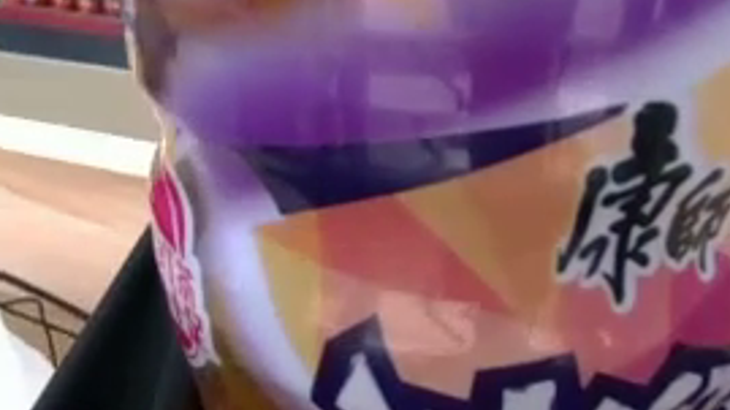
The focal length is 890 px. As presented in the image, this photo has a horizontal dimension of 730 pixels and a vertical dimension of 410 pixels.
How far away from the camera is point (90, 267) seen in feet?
1.92

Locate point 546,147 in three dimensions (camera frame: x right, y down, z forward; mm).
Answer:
(13, -4, 61)

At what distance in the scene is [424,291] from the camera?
0.07 m

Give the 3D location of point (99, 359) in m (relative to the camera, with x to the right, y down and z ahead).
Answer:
(-0.027, 0.016, 0.090)

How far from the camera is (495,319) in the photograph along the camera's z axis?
0.218 ft

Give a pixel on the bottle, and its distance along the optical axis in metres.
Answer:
[508,191], 0.062 metres

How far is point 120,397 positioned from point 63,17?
2024 mm

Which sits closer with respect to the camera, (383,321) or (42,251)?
(383,321)

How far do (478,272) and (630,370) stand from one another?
16mm

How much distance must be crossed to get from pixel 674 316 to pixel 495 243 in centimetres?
1.7

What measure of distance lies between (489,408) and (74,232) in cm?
54.2

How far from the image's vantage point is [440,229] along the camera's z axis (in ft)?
0.21

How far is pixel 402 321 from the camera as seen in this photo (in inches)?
2.67

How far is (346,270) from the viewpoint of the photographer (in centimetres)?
6.7

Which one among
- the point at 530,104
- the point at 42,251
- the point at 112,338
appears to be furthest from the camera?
the point at 42,251

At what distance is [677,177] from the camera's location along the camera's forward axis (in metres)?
0.06

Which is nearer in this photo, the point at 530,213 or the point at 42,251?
the point at 530,213

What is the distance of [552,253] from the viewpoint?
0.06 m
